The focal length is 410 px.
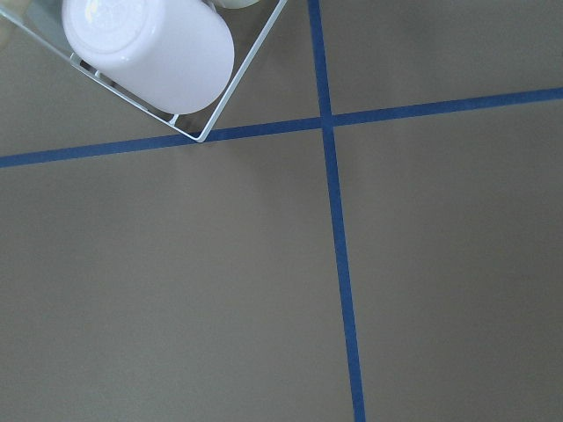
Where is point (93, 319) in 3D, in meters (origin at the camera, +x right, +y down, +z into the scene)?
(-0.172, 0.097, 0.373)

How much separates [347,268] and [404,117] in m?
0.14

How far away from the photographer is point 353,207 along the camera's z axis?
362 mm

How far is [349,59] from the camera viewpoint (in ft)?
1.18

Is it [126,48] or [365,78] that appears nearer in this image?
[126,48]

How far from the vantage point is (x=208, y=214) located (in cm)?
36.7

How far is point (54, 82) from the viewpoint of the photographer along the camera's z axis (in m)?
0.37

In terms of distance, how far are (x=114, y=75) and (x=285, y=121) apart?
0.17m

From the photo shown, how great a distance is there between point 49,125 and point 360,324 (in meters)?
0.33

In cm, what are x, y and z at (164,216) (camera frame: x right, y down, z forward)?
(-10.5, 0.3, 36.9)

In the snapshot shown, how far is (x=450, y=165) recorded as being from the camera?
0.36 m

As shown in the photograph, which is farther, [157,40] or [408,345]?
[408,345]

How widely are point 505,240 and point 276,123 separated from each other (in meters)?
0.23

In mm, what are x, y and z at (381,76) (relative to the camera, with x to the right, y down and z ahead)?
(87, -121, 359)

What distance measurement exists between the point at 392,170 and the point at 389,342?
15.2 cm

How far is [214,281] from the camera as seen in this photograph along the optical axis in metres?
0.37

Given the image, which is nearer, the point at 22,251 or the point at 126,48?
the point at 126,48

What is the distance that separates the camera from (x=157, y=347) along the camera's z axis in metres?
0.37

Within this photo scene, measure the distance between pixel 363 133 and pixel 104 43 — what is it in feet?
0.74

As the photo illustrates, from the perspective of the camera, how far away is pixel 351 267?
0.36 metres

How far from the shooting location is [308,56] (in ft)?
1.19
